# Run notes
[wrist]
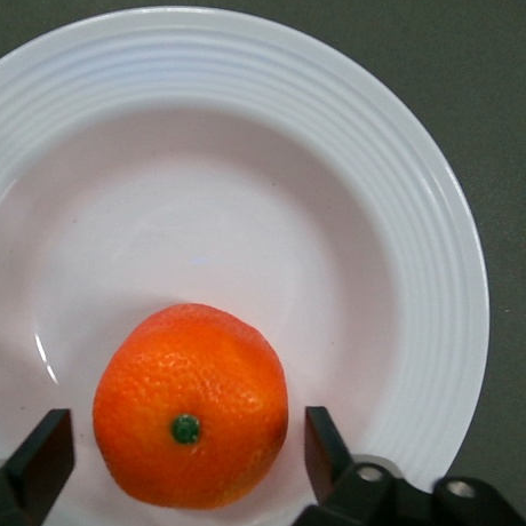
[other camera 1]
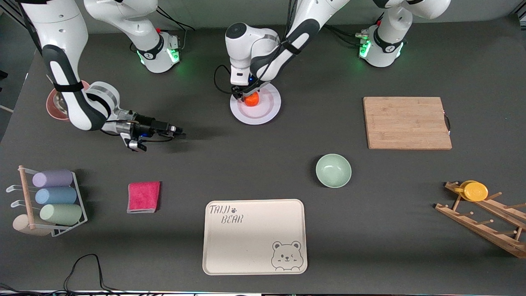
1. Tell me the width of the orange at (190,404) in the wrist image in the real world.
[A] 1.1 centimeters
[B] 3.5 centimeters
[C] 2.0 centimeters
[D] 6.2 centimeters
[D] 6.2 centimeters
